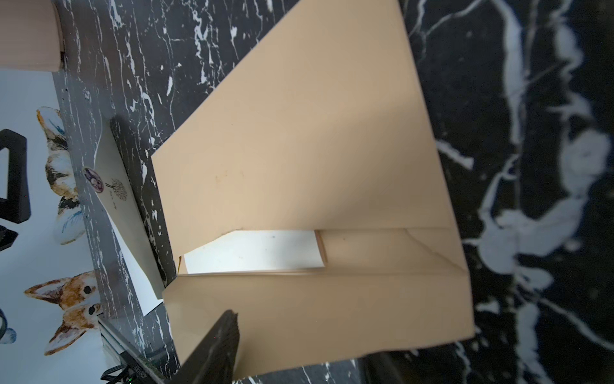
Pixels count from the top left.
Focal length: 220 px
Input: What is the depth value of the paper @ (255, 251), in centimeters? Reply in plain English.
Output: Looks like 13.2 centimetres.
Input: Is the spot at (435, 94) in front of the spot at (166, 91), as seen from the camera?
Output: yep
Input: Q: distance between the spot at (530, 249) and the paper @ (255, 251), in centimeters? Reply in plain English.
Output: The distance is about 11.9 centimetres.
